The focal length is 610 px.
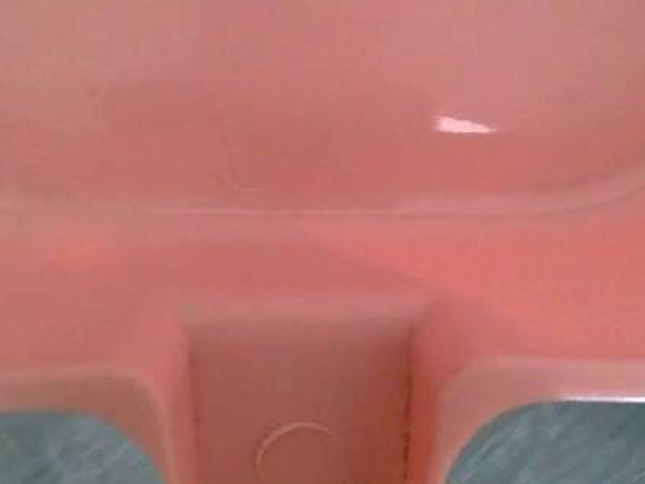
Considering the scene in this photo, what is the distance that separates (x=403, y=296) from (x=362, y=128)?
2.5 centimetres

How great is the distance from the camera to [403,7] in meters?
0.07

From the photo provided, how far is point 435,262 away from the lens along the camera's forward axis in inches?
2.65

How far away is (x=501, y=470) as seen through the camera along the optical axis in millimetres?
379

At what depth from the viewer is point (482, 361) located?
5.3 centimetres

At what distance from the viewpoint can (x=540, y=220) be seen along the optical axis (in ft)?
0.25

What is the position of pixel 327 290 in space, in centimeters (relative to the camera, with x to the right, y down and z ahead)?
(0.0, 0.5, 6.1)

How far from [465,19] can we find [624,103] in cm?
2.2

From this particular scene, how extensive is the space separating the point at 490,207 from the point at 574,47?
2.1 cm

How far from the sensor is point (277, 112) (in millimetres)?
76

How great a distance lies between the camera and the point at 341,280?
6.3 centimetres

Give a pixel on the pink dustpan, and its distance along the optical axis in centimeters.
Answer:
(303, 94), 7.5 centimeters

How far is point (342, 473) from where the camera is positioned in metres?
0.06

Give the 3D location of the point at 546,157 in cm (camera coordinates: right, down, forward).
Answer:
(2.8, -1.0, 7.8)
